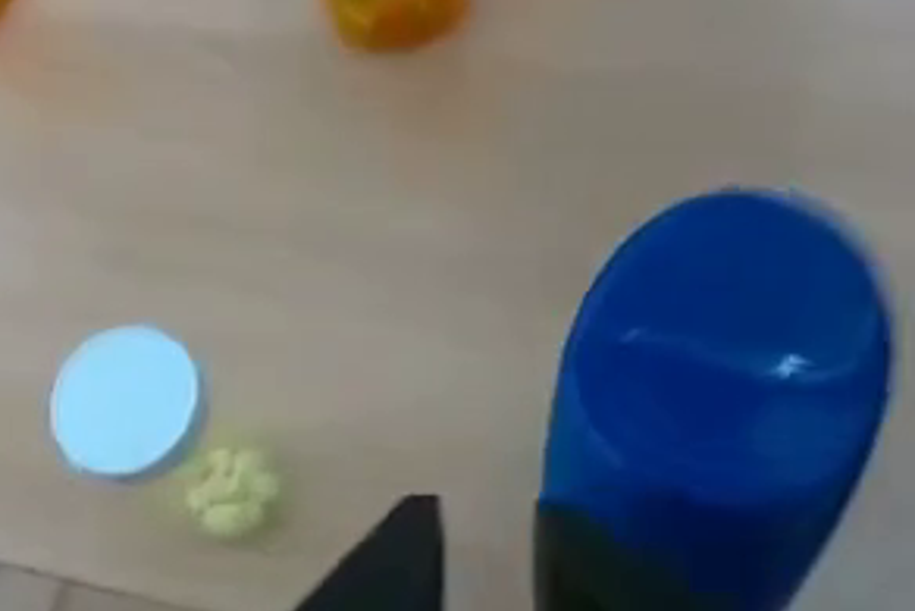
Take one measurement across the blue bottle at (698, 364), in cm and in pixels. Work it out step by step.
True span ≈ 3.7 cm
Edge pixels: (585, 303), (865, 456)
Span in the image = √((865 − 585)² + (456 − 303)²) = 319 px
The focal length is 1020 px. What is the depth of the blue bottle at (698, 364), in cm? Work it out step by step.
Distance = focal length × true span / span in the image = 1020 × 3.7 / 319 = 11.8 cm
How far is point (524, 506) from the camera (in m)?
0.212
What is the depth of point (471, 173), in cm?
24.3
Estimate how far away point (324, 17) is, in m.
0.268
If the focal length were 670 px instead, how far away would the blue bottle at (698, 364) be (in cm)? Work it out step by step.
Distance = focal length × true span / span in the image = 670 × 3.7 / 319 = 7.8 cm
